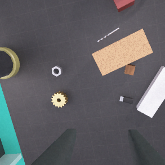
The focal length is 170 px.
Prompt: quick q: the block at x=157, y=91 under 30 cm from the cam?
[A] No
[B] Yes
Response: A

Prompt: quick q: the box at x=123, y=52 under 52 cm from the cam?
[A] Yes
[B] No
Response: A

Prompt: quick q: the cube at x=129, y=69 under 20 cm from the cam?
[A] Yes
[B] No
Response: B

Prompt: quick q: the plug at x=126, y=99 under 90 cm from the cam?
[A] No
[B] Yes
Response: B

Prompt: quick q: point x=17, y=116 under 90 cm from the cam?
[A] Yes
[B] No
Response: A

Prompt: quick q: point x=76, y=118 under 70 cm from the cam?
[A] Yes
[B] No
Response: A

